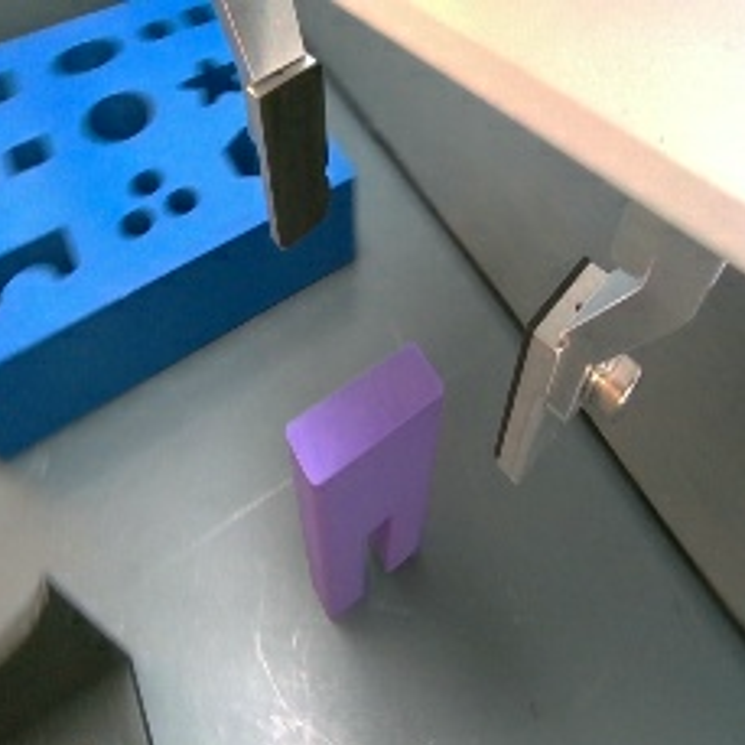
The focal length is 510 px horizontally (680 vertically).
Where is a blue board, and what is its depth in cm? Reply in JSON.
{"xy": [118, 222], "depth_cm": 28.0}
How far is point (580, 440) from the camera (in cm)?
28.3
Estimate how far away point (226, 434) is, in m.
0.28
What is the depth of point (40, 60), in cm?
34.9
